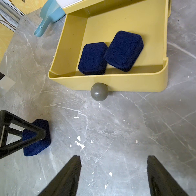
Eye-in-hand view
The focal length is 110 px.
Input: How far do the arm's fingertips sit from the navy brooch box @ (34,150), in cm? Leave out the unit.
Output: 19.8
